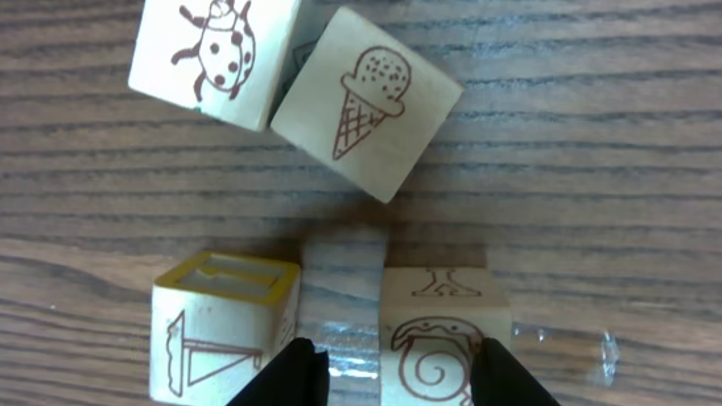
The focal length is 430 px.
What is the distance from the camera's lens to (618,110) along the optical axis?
11.1cm

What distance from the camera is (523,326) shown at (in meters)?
0.125

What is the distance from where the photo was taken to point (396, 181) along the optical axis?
9.0 cm

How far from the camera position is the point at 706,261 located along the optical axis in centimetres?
11.6

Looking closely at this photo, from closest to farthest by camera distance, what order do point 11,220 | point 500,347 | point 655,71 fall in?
point 500,347, point 655,71, point 11,220

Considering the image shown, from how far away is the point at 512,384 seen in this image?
0.070 meters

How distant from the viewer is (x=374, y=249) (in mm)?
124

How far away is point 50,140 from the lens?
127 mm

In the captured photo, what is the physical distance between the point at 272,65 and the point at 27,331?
0.123 m

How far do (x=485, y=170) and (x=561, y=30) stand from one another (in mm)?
41

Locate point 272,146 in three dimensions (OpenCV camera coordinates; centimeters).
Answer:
(-2.4, -1.6, 12.2)

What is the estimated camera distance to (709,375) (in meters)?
0.122

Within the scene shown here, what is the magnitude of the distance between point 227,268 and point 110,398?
0.228ft

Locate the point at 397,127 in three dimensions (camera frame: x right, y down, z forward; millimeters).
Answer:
(8, -15, 88)

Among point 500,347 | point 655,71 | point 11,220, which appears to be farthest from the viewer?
point 11,220

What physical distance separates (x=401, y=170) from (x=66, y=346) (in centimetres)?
12.5

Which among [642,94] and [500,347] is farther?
[642,94]

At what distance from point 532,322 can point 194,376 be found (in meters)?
0.093

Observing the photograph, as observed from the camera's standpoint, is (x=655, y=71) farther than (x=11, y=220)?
No

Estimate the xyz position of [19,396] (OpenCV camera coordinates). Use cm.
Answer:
(-11.2, 6.4, 14.5)

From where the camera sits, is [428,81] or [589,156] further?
[589,156]

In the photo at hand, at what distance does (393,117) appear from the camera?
0.088 metres

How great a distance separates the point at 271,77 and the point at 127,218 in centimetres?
7.2
